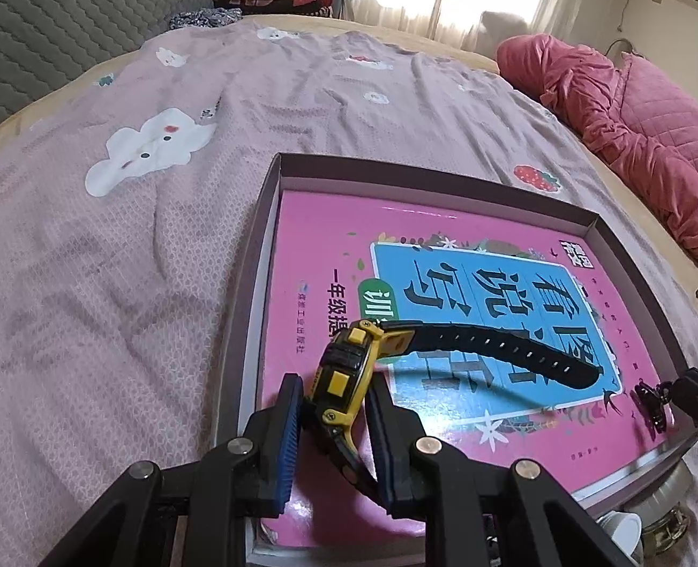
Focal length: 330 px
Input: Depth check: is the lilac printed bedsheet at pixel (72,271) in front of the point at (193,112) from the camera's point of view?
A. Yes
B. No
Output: A
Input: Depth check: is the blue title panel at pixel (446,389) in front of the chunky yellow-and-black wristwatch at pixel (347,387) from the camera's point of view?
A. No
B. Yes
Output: A
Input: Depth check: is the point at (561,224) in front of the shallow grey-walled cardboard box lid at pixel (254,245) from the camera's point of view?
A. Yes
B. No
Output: B
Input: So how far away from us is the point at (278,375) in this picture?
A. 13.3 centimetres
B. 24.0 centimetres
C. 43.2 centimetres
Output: A
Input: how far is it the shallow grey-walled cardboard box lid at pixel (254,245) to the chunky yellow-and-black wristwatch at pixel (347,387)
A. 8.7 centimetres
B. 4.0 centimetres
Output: A
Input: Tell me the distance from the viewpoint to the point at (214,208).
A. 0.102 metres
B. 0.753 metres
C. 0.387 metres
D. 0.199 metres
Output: D
